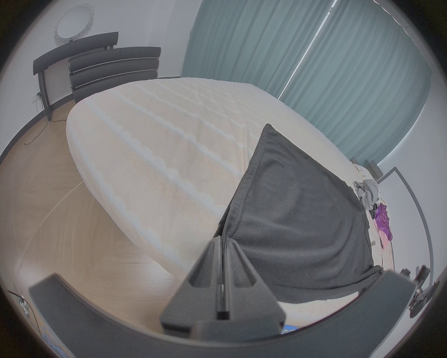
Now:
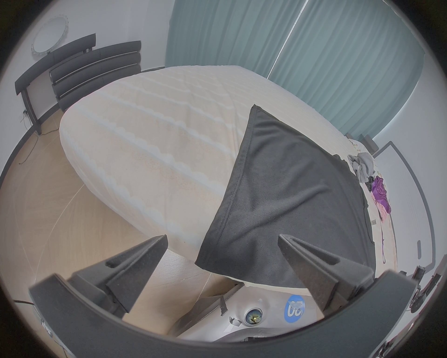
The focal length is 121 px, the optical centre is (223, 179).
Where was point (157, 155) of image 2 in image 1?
[162, 168]
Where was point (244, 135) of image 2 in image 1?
[255, 156]
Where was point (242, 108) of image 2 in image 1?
[254, 127]
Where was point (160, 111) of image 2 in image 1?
[171, 121]
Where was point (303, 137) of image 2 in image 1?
[312, 162]
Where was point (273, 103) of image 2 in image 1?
[284, 125]
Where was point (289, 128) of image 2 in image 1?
[299, 152]
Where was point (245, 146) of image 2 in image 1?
[256, 169]
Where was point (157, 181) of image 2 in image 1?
[157, 198]
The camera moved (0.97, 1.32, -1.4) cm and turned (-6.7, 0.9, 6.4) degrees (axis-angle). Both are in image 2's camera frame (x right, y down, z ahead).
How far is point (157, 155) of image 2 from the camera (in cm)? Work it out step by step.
Match in image 1: (162, 168)
Lens distortion: too large to triangulate
Depth ≈ 16.8 cm
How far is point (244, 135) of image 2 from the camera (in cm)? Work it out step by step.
Match in image 1: (255, 156)
Lens distortion: small
With the camera's turn undone = (255, 156) rotated by (6.7, -0.9, -6.4) degrees = (250, 138)
Disparity in x = 250 − 244 = 6 px, too small to triangulate
Depth ≈ 25.1 cm
